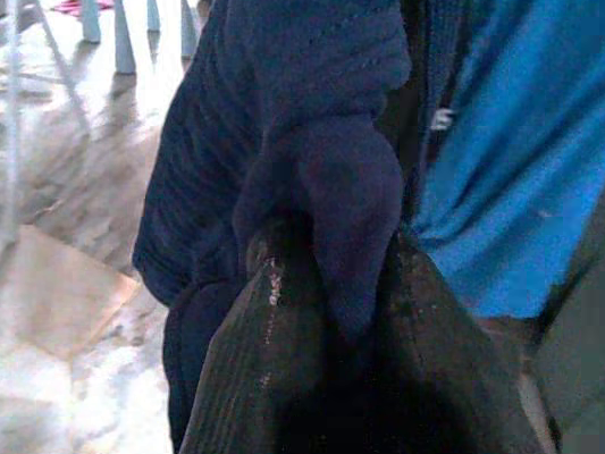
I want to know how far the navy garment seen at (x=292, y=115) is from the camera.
Somewhere near 0.081 metres.
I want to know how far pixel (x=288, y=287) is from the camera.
Somewhere near 0.064 metres.
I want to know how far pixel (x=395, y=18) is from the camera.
Somewhere near 0.085 metres.
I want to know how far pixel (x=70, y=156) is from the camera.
Somewhere near 1.178 metres.
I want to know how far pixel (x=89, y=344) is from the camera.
Somewhere near 0.844 metres.
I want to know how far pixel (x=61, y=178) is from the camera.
Somewhere near 1.115 metres.
